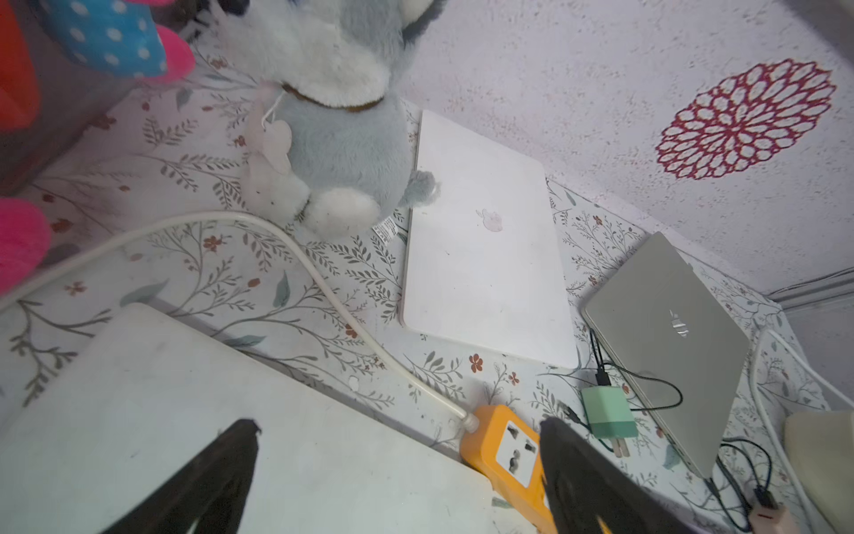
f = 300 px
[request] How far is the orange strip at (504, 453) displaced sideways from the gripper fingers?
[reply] right by 7.6 centimeters
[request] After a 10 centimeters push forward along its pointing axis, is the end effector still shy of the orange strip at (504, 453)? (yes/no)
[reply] no
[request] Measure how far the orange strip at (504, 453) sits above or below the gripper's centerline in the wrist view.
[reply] down by 14.0 centimeters
